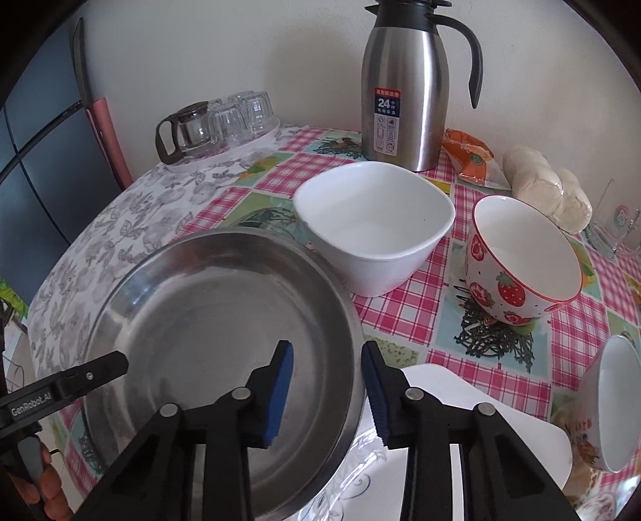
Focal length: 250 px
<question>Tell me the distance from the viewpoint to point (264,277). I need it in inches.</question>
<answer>around 7.9 inches</answer>
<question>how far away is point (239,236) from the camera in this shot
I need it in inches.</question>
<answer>around 7.8 inches</answer>
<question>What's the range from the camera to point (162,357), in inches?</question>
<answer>around 6.5 inches</answer>
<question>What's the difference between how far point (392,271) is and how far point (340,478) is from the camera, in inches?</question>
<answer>around 2.1 inches</answer>
